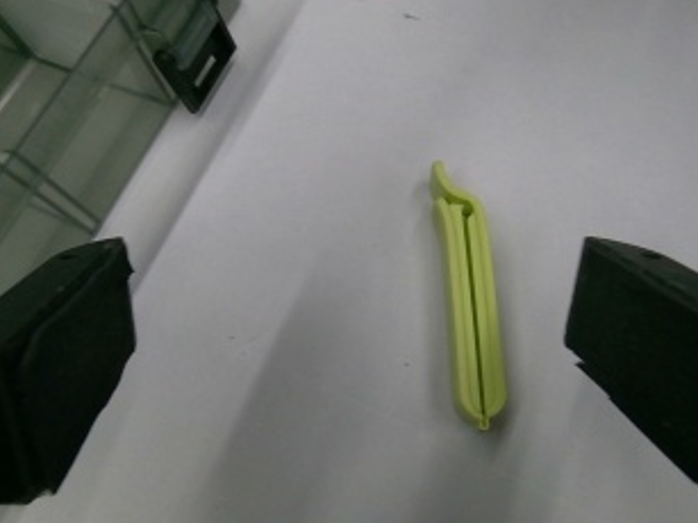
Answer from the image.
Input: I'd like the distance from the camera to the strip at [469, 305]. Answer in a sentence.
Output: In camera coordinates, the strip at [469, 305] has a depth of 119 millimeters.
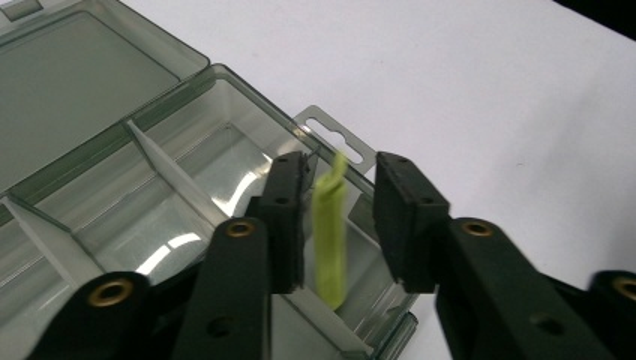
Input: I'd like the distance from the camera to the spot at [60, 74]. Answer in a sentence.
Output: In camera coordinates, the spot at [60, 74] has a depth of 181 millimeters.
